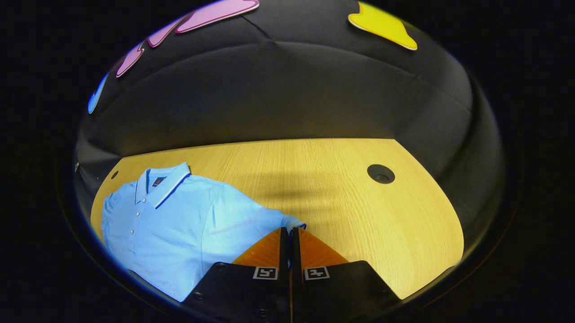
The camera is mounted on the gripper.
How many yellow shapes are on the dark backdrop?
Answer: There is one yellow shape.
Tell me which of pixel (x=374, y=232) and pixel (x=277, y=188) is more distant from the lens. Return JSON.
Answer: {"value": "pixel (x=277, y=188)"}
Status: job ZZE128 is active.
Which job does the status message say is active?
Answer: Job ZZE128
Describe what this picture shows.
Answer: A light blue collared shirt lies on a pale wooden surface in front of a dark backdrop, with a gripper's orange-and-black fingers at the bottom edge.
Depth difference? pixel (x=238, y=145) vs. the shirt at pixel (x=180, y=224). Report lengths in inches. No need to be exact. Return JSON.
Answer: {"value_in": 6}
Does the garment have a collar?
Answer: Yes, it does.
